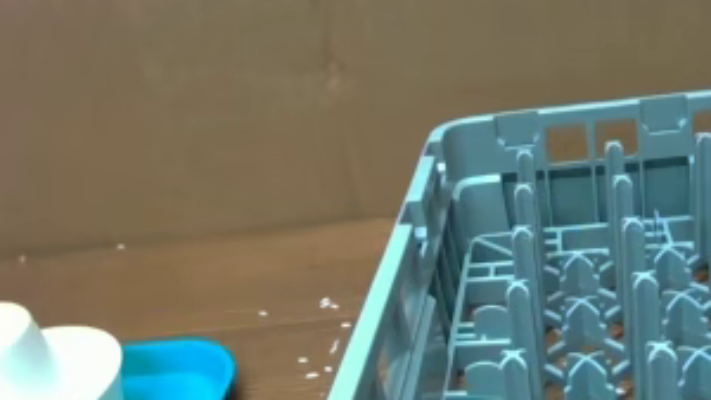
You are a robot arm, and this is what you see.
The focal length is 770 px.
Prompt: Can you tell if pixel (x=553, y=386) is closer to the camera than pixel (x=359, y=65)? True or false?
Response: True.

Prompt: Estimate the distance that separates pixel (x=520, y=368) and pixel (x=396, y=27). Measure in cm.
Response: roughly 35.6 centimetres

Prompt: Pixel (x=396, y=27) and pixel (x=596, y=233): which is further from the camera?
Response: Pixel (x=396, y=27), by depth.

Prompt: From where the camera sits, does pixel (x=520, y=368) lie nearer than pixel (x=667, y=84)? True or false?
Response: True.

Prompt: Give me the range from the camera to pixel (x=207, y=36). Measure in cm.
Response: 61.5 centimetres or so.

